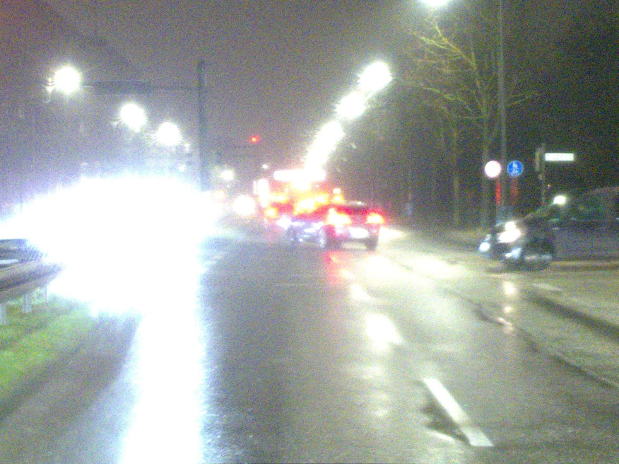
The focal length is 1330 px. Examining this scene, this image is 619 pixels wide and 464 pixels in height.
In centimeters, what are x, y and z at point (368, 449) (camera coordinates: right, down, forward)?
(38, 139, 852)

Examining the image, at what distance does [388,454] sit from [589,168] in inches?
1528

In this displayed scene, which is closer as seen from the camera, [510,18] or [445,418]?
[445,418]

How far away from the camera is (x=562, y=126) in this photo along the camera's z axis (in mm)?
45907

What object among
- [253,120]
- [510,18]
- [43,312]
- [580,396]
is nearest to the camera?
[580,396]

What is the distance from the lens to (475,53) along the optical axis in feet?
189

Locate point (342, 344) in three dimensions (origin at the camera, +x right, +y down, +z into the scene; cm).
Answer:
(36, 121, 1436)

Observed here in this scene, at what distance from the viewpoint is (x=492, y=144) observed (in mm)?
52850

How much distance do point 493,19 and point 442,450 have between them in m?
49.3

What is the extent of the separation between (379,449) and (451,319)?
8783mm

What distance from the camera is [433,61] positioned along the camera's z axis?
5672cm

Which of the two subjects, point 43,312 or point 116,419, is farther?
point 43,312

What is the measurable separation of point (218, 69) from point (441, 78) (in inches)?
557

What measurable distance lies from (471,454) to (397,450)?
47 centimetres

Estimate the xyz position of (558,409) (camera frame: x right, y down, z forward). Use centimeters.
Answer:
(189, 134, 1009)

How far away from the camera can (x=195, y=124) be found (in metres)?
42.1

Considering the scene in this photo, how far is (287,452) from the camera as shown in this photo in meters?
8.38

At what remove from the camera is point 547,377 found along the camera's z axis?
11854 mm

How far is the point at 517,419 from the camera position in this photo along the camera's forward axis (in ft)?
31.6

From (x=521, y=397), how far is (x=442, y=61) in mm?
47905

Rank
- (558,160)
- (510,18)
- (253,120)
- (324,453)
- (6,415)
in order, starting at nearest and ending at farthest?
(324,453), (6,415), (253,120), (558,160), (510,18)

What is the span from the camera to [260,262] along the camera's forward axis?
42.3 m

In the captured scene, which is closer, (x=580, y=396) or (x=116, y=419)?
(x=116, y=419)
